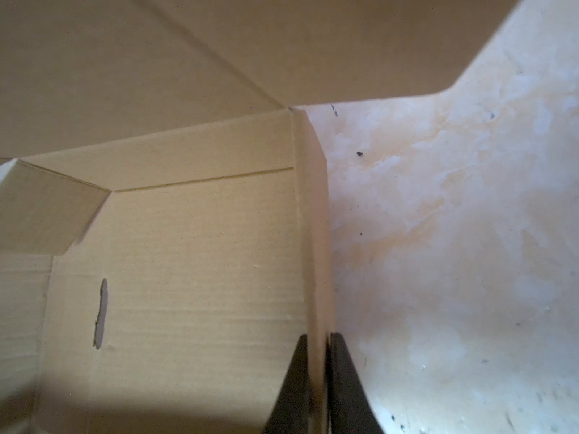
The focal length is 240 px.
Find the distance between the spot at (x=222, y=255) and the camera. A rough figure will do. 15 cm.
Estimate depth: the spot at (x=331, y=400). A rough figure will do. 7 cm.
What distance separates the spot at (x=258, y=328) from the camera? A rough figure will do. 13 cm.
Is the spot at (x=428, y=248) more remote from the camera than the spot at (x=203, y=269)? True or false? False.
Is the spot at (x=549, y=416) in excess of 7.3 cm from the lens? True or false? True.
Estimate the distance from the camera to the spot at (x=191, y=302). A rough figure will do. 15 cm.
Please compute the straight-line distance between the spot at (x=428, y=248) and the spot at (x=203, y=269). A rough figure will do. 13 cm.
